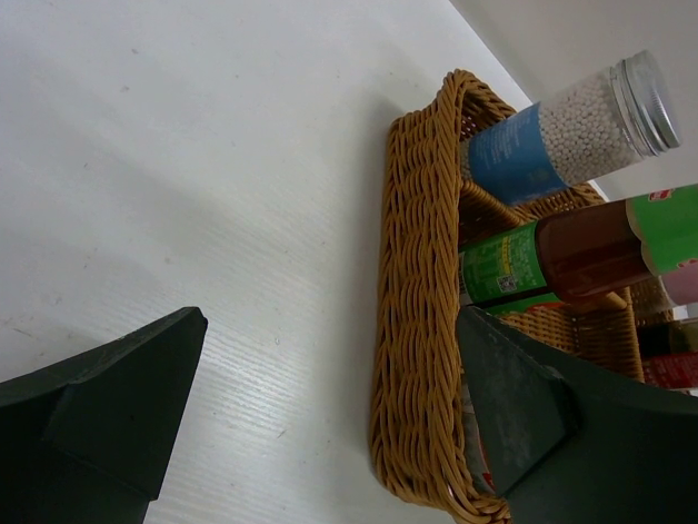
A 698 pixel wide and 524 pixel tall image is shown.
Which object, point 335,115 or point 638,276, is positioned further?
point 335,115

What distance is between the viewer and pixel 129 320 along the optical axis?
0.181 m

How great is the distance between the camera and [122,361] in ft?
0.320

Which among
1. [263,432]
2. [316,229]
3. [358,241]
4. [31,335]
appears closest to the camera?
[31,335]

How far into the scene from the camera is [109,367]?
0.303 ft

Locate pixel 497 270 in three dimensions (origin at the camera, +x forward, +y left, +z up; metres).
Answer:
(0.257, -0.088, -0.005)

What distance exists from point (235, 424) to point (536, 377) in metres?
0.152

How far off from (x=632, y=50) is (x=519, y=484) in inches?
23.12

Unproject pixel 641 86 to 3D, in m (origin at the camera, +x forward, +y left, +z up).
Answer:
(0.229, -0.154, 0.092)

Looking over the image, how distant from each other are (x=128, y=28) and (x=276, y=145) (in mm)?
94

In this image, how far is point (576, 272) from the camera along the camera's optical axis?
22.9 centimetres

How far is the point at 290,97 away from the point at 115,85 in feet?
0.351

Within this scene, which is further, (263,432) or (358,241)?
(358,241)

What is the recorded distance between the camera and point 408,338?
24.6 centimetres

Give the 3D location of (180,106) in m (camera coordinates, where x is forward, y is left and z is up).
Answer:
(0.225, 0.088, 0.082)

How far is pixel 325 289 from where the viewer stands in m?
0.255

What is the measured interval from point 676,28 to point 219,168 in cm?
53.7

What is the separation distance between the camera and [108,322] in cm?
17.5

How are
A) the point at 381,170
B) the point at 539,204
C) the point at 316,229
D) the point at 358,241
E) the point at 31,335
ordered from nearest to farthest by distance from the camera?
the point at 31,335 → the point at 316,229 → the point at 358,241 → the point at 381,170 → the point at 539,204

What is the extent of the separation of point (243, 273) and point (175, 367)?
0.325ft

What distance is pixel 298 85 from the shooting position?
0.287 metres

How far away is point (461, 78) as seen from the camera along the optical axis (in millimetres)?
304
